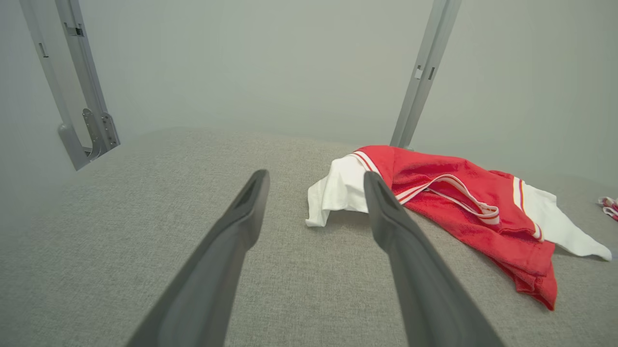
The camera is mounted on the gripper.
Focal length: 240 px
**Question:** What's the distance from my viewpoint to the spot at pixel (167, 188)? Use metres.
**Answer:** 0.295 metres

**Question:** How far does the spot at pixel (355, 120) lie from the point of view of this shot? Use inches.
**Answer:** 29.9 inches

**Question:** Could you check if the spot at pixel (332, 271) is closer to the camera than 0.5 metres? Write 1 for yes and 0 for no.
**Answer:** 1

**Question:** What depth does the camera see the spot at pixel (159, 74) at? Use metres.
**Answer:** 0.700 metres

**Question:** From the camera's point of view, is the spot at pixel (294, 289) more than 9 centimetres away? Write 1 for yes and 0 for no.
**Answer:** 1

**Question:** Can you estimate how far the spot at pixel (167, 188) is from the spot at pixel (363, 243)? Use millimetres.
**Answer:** 246 millimetres

